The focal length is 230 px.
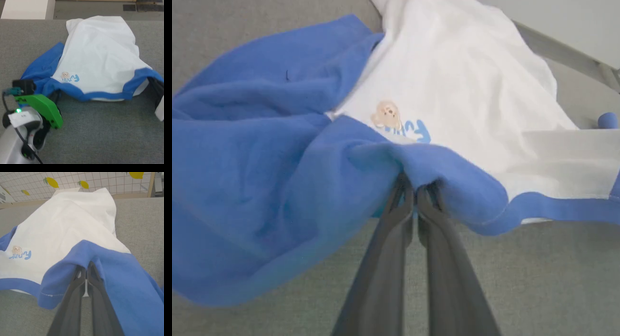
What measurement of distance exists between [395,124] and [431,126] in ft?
0.12

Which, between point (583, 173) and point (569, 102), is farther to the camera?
point (569, 102)

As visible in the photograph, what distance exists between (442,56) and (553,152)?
153 mm

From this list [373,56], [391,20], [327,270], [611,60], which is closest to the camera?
[327,270]

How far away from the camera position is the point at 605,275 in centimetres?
24.1

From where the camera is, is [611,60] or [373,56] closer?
[373,56]

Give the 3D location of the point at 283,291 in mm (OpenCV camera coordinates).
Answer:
(-69, 75, 146)

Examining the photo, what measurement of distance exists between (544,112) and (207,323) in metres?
0.34

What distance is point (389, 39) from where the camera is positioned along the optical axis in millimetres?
210

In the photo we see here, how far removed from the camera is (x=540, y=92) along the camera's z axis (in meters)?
0.27

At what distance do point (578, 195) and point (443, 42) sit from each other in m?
0.21

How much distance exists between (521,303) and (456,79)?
21.7 cm

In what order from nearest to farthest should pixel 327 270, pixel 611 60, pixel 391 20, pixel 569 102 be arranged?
1. pixel 327 270
2. pixel 391 20
3. pixel 569 102
4. pixel 611 60

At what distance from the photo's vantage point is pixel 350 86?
0.18m

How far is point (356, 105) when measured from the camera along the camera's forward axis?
0.18 m

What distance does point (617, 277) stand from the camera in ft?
0.81

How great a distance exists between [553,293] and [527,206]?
8.7 centimetres

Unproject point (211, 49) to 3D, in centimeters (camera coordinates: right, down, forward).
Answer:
(-14.1, -9.0, 17.5)

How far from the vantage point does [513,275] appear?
20.1 centimetres

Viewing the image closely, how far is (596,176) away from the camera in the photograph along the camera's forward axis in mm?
207

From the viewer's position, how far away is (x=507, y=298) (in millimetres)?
193

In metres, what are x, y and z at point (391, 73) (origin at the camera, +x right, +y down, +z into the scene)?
(-0.004, -0.081, 0.199)

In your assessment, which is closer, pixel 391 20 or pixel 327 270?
pixel 327 270
